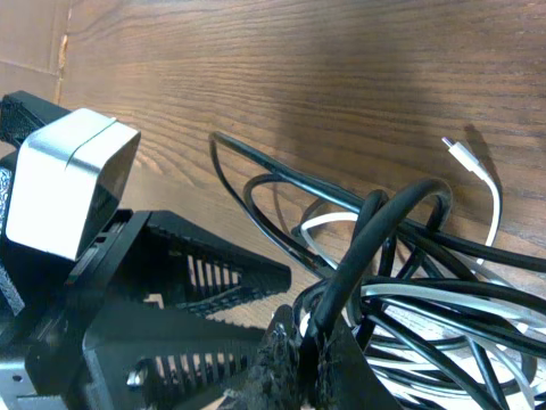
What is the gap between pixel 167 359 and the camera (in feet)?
0.490

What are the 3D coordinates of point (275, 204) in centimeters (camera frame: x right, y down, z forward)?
(0.3, -0.1, 32.0)

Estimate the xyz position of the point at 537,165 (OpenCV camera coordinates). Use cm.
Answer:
(13.6, -2.0, 17.9)

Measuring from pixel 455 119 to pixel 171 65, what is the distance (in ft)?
1.213

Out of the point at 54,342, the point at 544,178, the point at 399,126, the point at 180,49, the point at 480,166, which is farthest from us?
the point at 180,49

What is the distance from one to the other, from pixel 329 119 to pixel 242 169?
0.108 metres

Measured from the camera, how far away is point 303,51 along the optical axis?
0.996ft

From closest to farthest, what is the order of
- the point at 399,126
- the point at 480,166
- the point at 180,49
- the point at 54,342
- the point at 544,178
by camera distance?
1. the point at 54,342
2. the point at 544,178
3. the point at 480,166
4. the point at 399,126
5. the point at 180,49

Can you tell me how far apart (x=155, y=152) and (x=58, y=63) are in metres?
0.513

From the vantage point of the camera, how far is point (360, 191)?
25.7cm

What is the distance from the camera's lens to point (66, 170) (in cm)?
12.5

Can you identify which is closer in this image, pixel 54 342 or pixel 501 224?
pixel 54 342

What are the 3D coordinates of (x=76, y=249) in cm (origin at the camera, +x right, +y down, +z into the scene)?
(-7.1, 1.6, 13.9)

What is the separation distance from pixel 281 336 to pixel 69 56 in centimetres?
88.4

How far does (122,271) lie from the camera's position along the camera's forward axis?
0.165 m

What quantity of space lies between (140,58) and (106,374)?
0.494 metres

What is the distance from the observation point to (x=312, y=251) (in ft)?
0.933

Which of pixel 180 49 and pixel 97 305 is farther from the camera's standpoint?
pixel 180 49

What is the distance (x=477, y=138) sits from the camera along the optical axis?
20.1cm

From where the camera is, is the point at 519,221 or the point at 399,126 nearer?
the point at 519,221

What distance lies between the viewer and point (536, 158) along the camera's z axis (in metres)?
0.179

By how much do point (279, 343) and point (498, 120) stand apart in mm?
188

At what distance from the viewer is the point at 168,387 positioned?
6.16 inches
